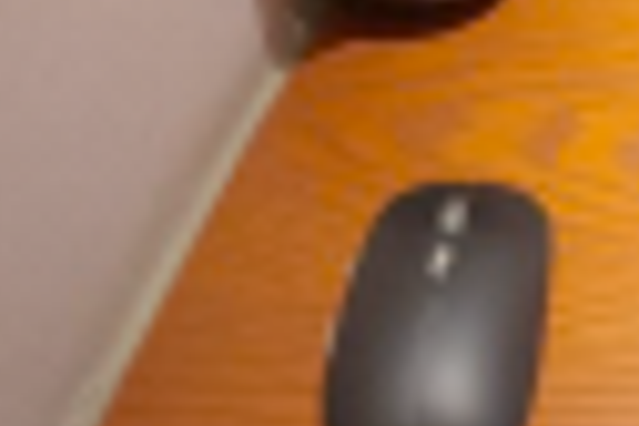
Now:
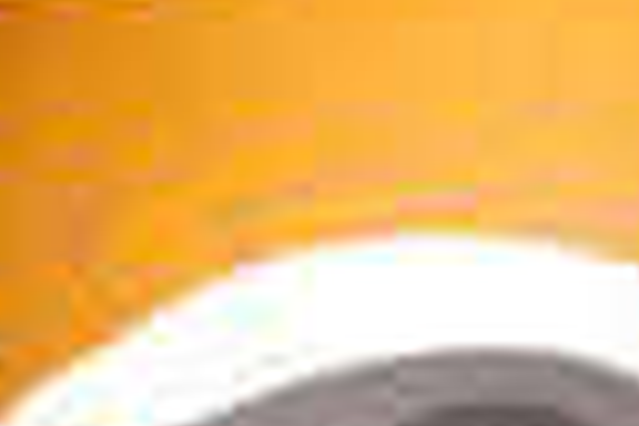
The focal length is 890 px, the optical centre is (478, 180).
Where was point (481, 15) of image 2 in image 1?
out of view
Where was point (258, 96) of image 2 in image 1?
out of view
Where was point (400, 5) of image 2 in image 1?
out of view
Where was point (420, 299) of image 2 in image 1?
out of view
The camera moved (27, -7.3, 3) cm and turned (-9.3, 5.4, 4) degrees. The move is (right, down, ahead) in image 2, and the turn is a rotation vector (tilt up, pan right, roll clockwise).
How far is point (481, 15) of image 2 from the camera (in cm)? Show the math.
Match in image 1: out of view, so can't triangulate
Depth ≈ 32.4 cm
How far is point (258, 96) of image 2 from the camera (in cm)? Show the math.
Match in image 1: out of view, so can't triangulate
Depth ≈ 30.4 cm
